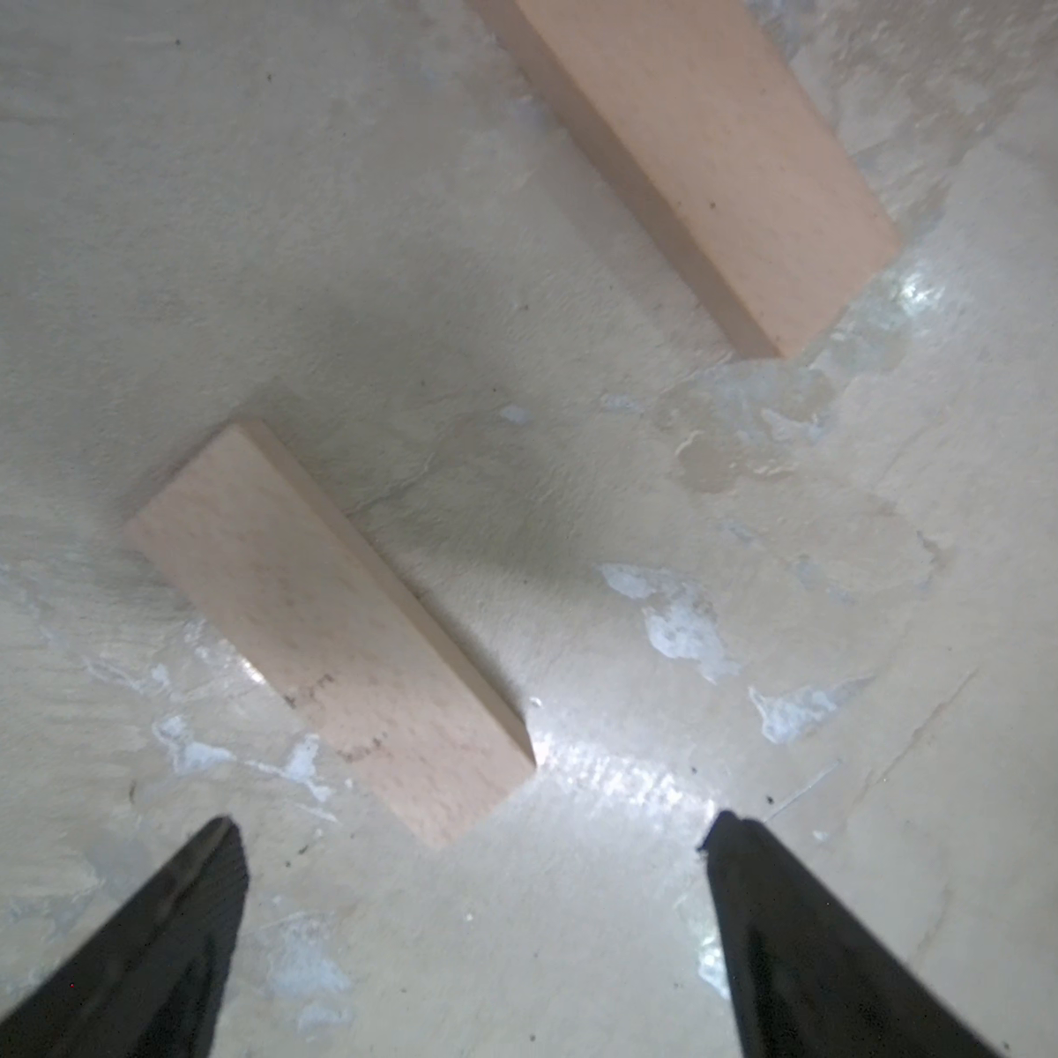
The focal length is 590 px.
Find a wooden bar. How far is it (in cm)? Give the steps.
Pixel: (239, 531)
Edges: (183, 469), (500, 800)
Size in the image = √((500 − 183)² + (800 − 469)²) = 458 px
Real size ≈ 8.8 cm
Distance from the camera = focal length × real size ÷ size in the image = 590 × 8.8 ÷ 458 = 11.3 cm
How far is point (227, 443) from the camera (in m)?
0.107
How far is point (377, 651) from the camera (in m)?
0.118
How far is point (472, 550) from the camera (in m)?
0.129
